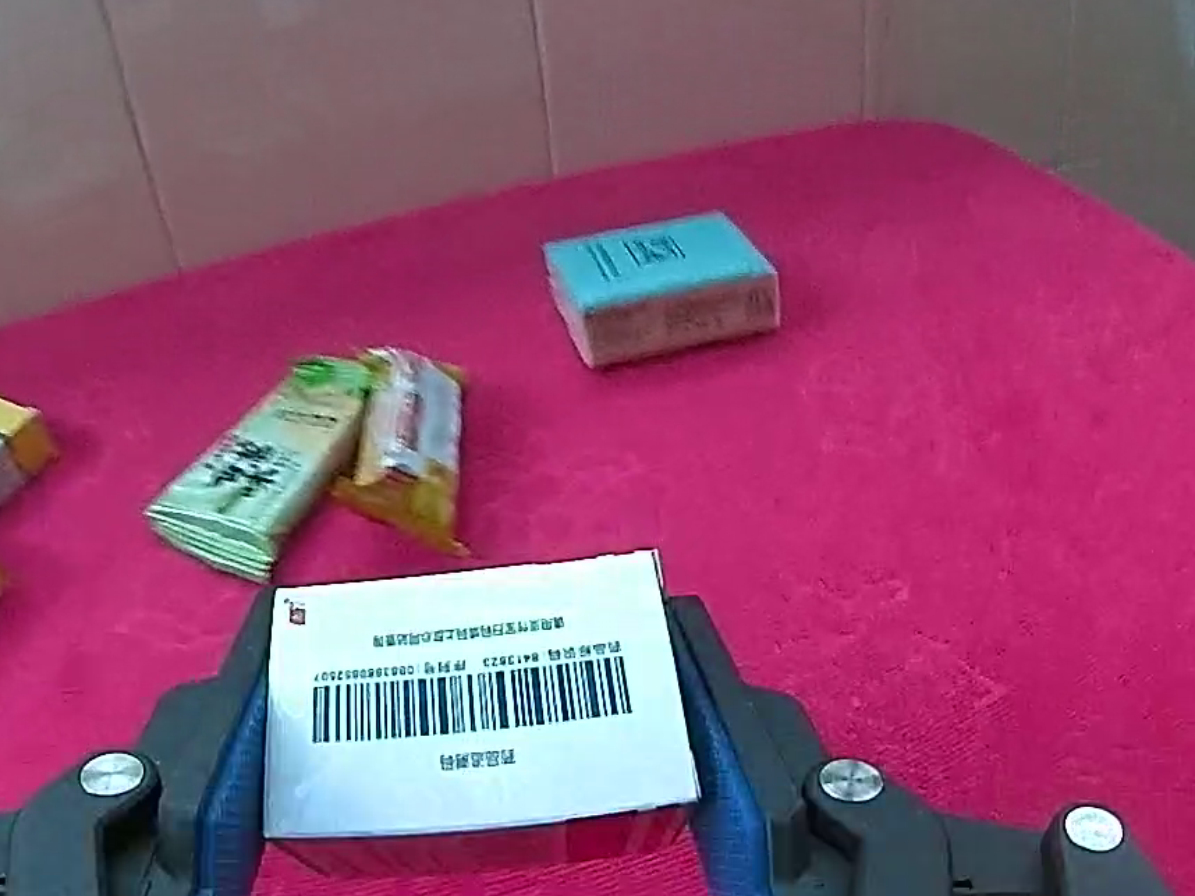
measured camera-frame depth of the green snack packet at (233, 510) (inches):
10
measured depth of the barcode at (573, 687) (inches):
4
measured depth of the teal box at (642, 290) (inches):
11
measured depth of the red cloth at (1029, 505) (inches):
8
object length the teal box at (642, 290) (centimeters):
8
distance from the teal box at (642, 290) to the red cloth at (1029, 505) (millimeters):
146
